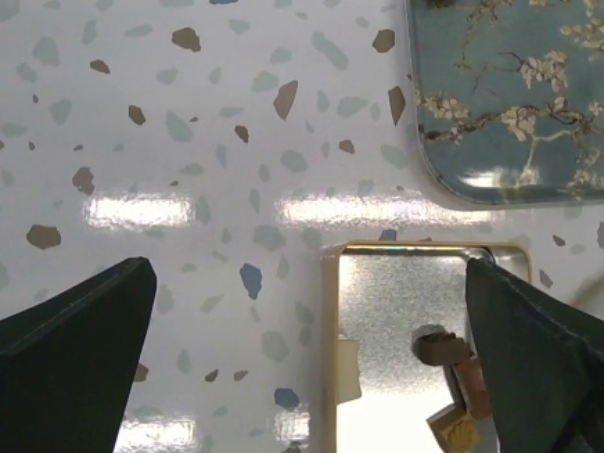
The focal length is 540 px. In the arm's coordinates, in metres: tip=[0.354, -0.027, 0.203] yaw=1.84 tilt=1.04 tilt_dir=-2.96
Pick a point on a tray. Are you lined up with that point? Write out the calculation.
Tray: at (564, 76)
Spot straight below the gripper: (274, 276)
Gap right in the image ≈ 0.200 m
Gap up in the image ≈ 0.139 m
Image right, in the arm's axes = (cos(yaw), sin(yaw)) = (cos(1.84), sin(1.84)) = (-0.266, 0.964)
Image up, in the arm's axes = (-sin(yaw), cos(yaw)) = (-0.964, -0.266)
Move = gap right · image right + gap up · image up = 0.200 · (-0.266, 0.964) + 0.139 · (-0.964, -0.266) = (-0.187, 0.156) m
Target = tip + move = (0.354, -0.027) + (-0.187, 0.156) = (0.167, 0.129) m
Distance to move = √((-0.187)² + 0.156²) = 0.244 m
Lined up (within 0.02 m)? 0.244 ≥ 0.02, so no
